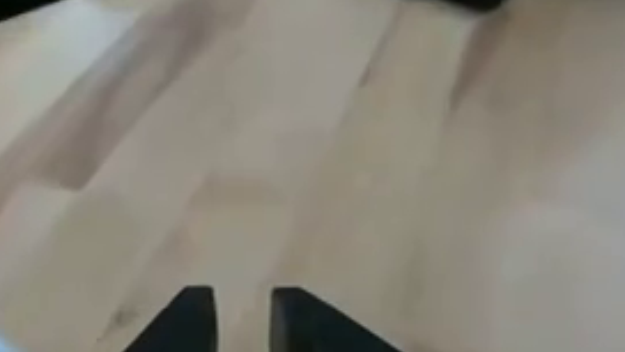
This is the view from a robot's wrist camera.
Measured from the camera, the point at <584, 90> is 432 millimeters away.
The point at <253, 348> appears at a camera distance of 270 millimeters.
The depth of the point at <559, 120> is 408 millimeters.
Along the camera's viewing axis, the point at <136, 182> is 329 millimeters out.
In camera coordinates, the point at <469, 217> has a depth of 342 millimeters.
